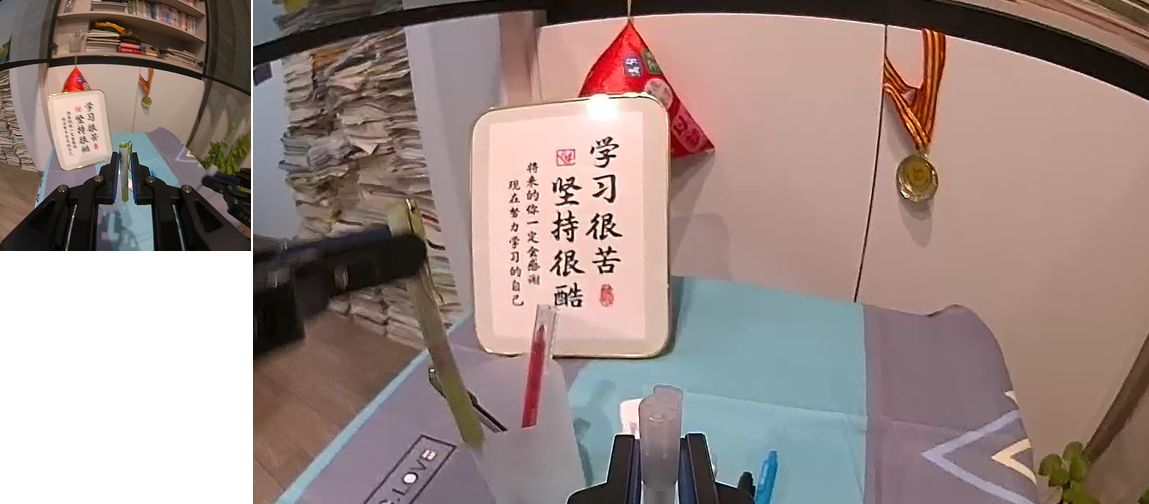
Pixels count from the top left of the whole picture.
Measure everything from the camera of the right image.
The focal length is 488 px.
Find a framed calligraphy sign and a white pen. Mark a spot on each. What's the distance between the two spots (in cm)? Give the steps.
Framed calligraphy sign: pixel (575, 226), depth ≈ 43.3 cm
White pen: pixel (660, 495), depth ≈ 11.5 cm
Difference in the image plane ≈ 15.0 cm
Depth difference = 43.3 − 11.5 = 31.8 cm
Distance = √(difference in the image plane² + depth difference²) = √(15.0² + 31.8²) = 35.2 cm
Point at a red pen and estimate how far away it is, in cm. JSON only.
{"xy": [537, 372], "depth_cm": 29.8}
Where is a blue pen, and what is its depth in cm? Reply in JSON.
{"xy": [768, 478], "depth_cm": 32.4}
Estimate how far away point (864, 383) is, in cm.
40.5
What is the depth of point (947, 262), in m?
0.604
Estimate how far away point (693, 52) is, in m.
0.591
